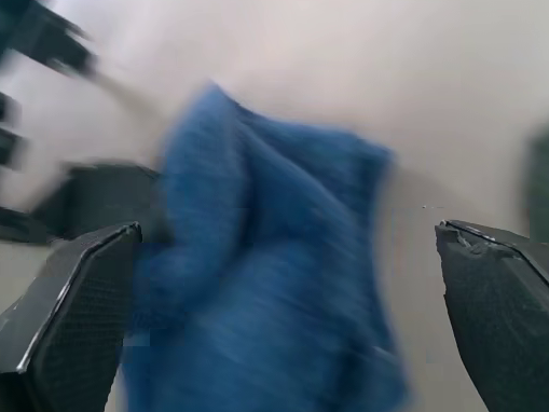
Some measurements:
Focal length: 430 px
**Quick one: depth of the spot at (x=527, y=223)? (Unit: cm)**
12.9

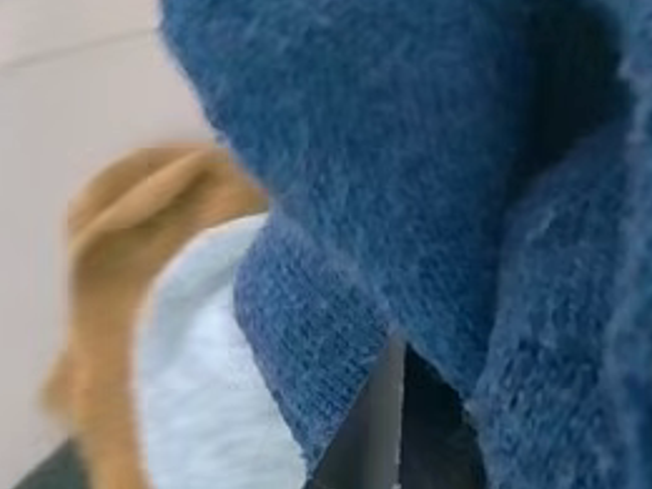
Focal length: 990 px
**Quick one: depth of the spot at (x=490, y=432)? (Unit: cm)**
6.4

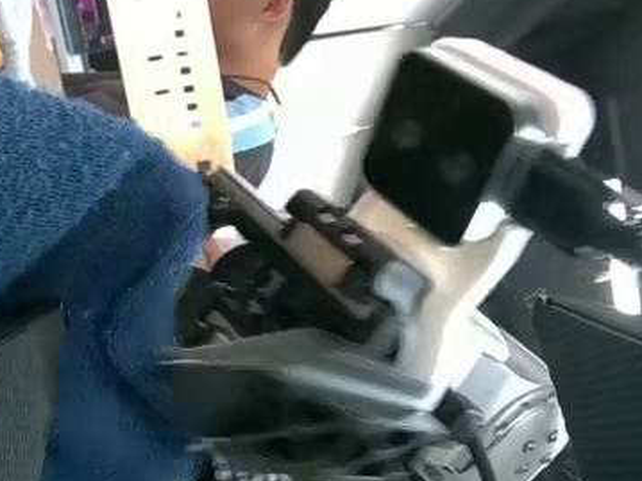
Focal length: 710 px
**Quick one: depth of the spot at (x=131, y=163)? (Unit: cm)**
9.5

